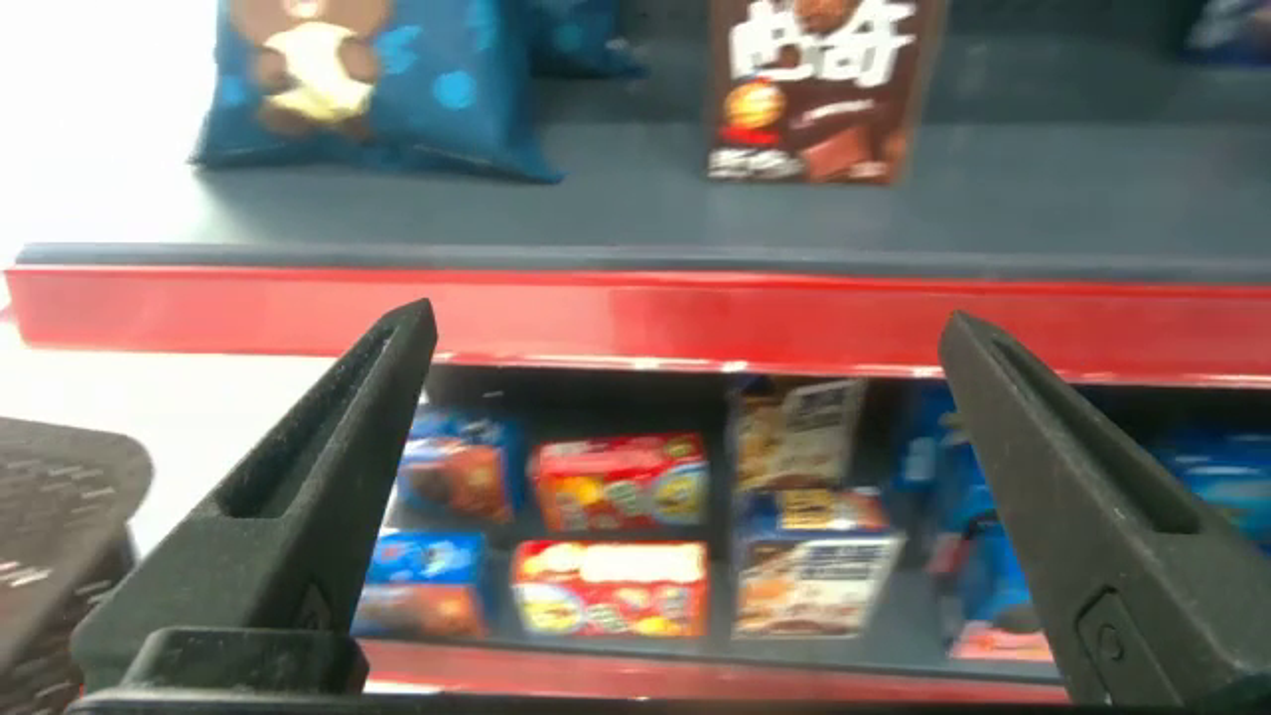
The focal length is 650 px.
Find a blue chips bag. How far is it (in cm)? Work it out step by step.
Location: (372, 82)
Edges: (218, 77), (528, 90)
Apparent size = sqrt((528 - 218)**2 + (90 - 77)**2) = 310 px
Actual size ~ 14.8 cm
Depth = focal length * actual size / apparent size = 650 * 14.8 / 310 = 31.0 cm
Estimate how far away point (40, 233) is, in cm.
31.5
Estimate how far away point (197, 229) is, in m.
0.31
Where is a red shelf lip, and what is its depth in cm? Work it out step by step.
Location: (1176, 334)
Edges: (637, 367), (640, 272)
Apparent size = sqrt((640 - 637)**2 + (367 - 272)**2) = 95 px
Actual size ~ 4.2 cm
Depth = focal length * actual size / apparent size = 650 * 4.2 / 95 = 28.7 cm
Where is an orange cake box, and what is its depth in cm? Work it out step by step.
Location: (598, 588)
Edges: (513, 587), (707, 590)
Apparent size = sqrt((707 - 513)**2 + (590 - 587)**2) = 194 px
Actual size ~ 15.9 cm
Depth = focal length * actual size / apparent size = 650 * 15.9 / 194 = 53.3 cm
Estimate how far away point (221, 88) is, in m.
0.31
